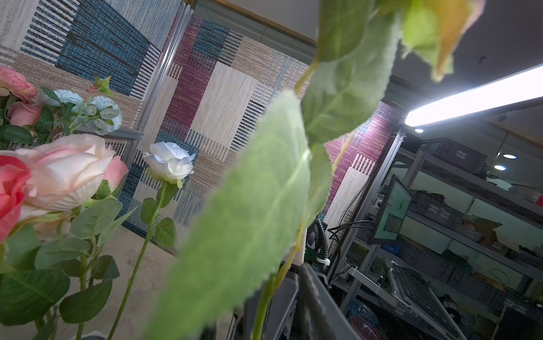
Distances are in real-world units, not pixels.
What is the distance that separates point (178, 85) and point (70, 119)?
0.526m

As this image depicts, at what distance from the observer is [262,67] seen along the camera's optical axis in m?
0.797

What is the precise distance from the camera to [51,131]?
361 millimetres

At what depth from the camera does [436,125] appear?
0.604m

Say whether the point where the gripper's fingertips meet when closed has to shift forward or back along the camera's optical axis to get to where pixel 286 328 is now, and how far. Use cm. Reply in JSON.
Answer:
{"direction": "back", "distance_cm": 2.9}

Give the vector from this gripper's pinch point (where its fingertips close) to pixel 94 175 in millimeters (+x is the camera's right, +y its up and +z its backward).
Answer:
(-151, 41, -80)

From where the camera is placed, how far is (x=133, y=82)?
749 millimetres

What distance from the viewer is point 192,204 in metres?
0.867

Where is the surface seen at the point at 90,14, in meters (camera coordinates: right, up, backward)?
(-0.472, 0.388, -0.525)

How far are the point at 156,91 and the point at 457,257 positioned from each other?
3.225m

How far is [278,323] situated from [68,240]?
207 millimetres

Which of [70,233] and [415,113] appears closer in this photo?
[70,233]

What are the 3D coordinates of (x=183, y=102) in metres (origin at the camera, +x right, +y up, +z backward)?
(-0.342, 0.258, -0.849)

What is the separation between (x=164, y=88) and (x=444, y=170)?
2420mm

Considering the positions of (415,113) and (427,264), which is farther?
(427,264)

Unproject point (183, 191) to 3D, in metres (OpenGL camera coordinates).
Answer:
(-0.352, -0.117, -0.869)

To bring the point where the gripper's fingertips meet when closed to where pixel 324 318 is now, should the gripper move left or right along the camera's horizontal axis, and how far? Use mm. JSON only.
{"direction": "right", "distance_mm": 21}

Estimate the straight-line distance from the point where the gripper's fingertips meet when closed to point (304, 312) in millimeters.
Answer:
30

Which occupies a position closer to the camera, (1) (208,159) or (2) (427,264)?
(1) (208,159)

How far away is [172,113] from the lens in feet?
2.816

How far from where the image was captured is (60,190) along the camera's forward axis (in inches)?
6.00

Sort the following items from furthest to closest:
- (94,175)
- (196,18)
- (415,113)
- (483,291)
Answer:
(483,291), (196,18), (415,113), (94,175)

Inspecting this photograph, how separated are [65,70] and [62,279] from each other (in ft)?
2.025

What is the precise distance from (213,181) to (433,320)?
80.8 cm

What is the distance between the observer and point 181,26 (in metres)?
0.821

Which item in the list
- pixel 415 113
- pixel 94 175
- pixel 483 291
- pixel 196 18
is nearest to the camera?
pixel 94 175

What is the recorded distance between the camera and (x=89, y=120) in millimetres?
408
